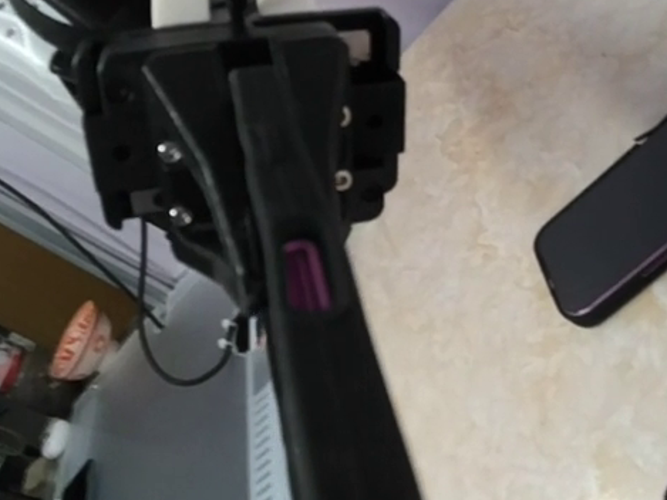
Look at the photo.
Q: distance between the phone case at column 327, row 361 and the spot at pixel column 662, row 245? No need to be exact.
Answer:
Around 11 inches, point to point.
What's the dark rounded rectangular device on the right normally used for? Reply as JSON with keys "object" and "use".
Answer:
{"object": "smartphone", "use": "calls, messaging and running apps"}
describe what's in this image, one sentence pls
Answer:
A black gripper or tool with a purple piece showing through a slot is held over a beige mottled surface, with a dark phone-like object on the right and a grey surface, cables and some clutter on the left.
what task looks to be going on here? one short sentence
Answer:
Can't tell for sure; the gripper is over the surface but isn't clearly handling anything.
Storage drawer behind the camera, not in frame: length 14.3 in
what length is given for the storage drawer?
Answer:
14.3 in
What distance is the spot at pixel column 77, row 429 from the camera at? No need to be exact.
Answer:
Roughly 37 inches from the viewpoint.
